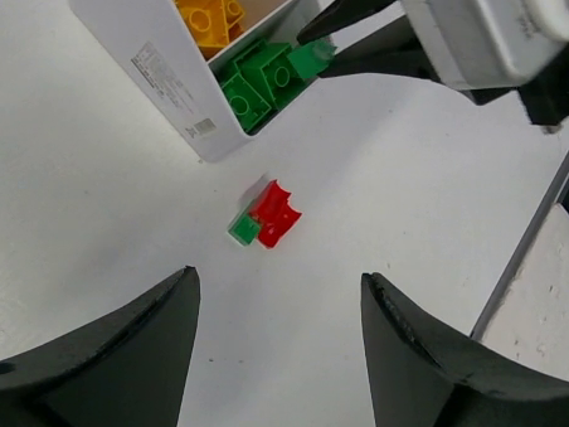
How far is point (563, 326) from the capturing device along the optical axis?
0.505 m

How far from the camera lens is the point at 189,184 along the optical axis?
343 millimetres

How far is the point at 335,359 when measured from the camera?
37.7 centimetres

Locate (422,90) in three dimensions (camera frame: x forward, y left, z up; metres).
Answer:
(0.457, -0.129, 0.115)

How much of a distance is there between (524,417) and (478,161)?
47.3 centimetres

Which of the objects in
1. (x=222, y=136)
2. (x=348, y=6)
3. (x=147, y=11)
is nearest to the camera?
(x=348, y=6)

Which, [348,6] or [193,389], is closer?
[348,6]

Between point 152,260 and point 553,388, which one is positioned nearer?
point 553,388

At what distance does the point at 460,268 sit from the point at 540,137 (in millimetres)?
196

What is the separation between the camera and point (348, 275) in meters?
0.393

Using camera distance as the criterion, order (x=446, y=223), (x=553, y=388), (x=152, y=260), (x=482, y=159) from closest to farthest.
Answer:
(x=553, y=388), (x=152, y=260), (x=446, y=223), (x=482, y=159)

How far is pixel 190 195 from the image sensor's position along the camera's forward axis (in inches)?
13.47

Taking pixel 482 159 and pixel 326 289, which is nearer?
pixel 326 289

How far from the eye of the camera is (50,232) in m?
0.299

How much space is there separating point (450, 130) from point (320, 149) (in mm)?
150

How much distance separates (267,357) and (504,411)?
0.317m

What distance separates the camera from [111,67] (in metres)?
0.329

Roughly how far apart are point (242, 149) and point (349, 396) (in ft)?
0.677

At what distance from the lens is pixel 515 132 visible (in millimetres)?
512

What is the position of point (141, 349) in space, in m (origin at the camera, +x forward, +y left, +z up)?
(0.098, 0.028, -0.027)

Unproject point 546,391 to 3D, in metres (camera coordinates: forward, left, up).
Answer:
(0.063, -0.034, -0.023)

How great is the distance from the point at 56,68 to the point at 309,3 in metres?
0.164

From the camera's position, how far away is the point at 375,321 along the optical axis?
0.124 m
